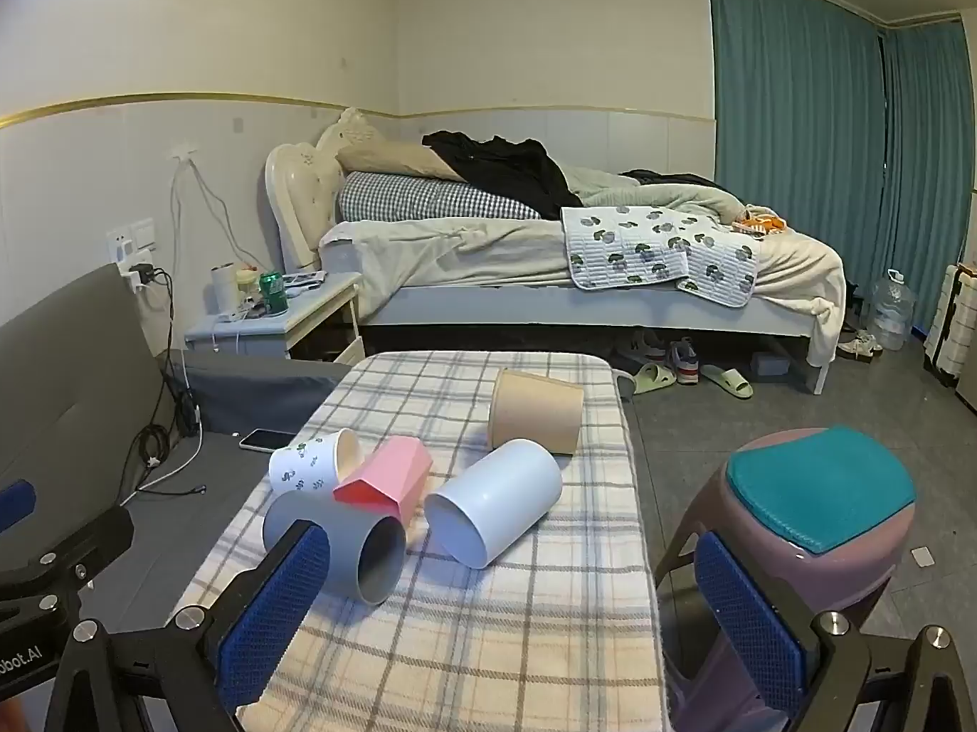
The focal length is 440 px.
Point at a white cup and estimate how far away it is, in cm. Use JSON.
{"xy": [488, 506], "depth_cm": 30.9}
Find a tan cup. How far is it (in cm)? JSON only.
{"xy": [532, 407], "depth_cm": 42.0}
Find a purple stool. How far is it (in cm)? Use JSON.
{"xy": [848, 577], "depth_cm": 35.6}
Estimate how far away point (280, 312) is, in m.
1.015
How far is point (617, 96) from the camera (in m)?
2.231
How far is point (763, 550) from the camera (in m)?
0.399
